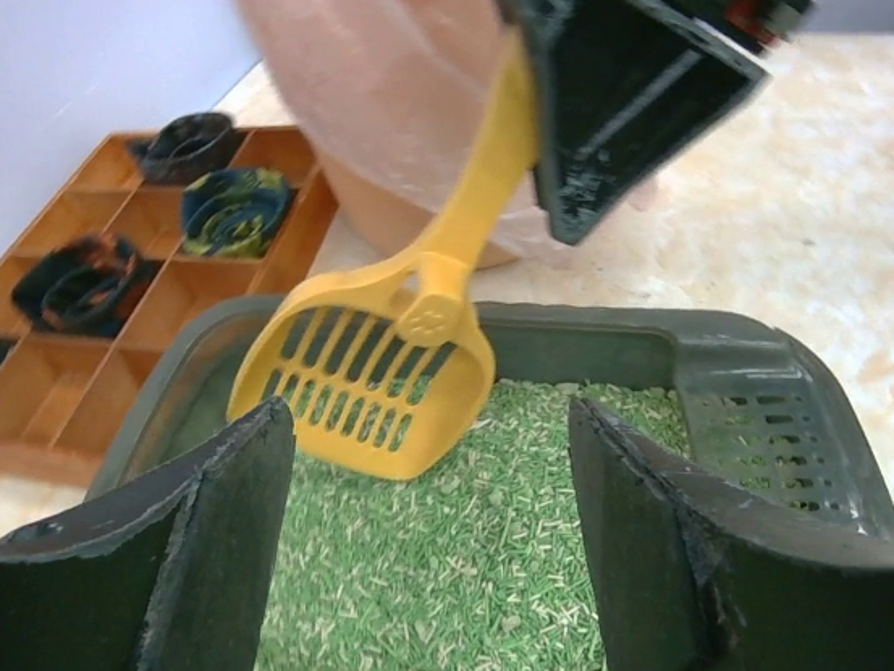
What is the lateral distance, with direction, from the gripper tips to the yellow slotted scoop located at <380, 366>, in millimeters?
left by 22
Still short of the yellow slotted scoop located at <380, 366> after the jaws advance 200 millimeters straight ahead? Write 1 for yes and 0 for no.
0
